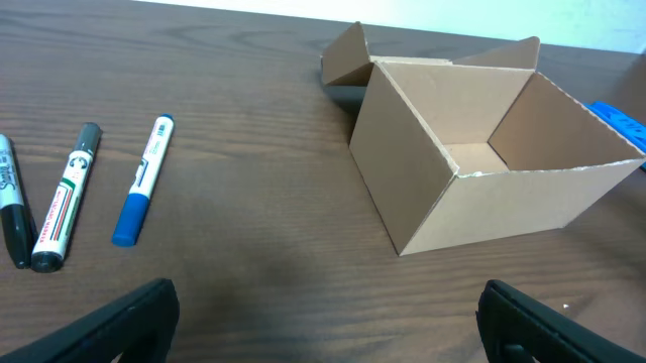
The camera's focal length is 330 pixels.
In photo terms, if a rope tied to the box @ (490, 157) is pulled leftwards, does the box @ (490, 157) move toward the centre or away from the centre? toward the centre
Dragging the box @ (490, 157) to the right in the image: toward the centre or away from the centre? away from the centre
